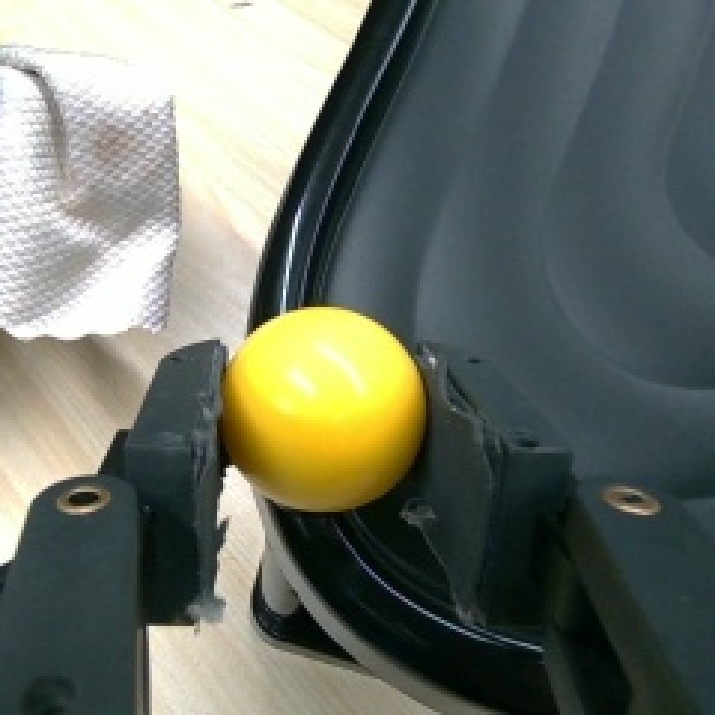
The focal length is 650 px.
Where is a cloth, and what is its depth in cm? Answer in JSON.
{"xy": [37, 192], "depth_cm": 19.4}
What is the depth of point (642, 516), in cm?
7.1
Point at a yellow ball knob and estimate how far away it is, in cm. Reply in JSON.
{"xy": [323, 406], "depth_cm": 9.6}
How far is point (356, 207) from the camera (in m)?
0.16
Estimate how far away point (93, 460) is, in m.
0.24
